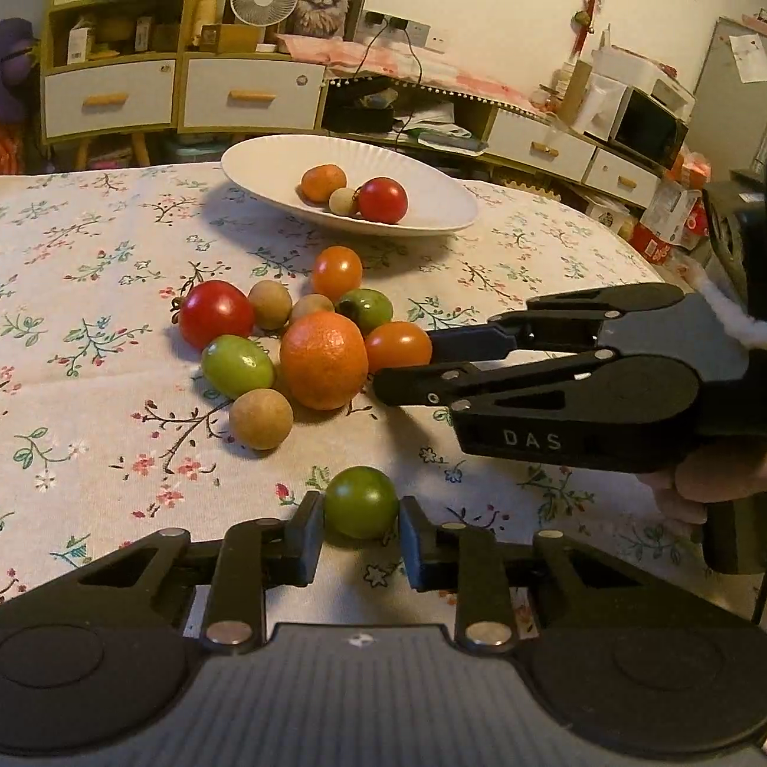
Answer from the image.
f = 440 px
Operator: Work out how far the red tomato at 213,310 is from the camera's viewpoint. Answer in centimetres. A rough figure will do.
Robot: 19 cm
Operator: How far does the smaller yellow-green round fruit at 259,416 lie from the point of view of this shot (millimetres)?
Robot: 166 mm
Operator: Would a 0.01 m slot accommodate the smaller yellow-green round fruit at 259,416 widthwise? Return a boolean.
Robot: false
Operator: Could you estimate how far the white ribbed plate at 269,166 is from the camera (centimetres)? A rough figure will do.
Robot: 32 cm
